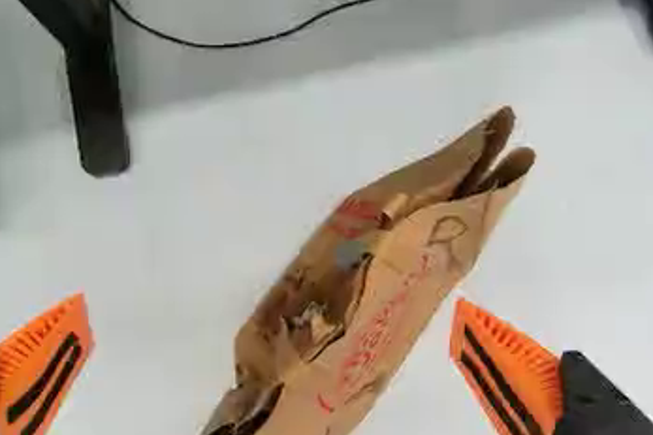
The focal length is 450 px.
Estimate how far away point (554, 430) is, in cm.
11.5
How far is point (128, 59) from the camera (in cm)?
73.6
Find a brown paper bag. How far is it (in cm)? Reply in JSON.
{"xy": [326, 338], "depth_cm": 32.2}
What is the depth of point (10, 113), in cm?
72.8
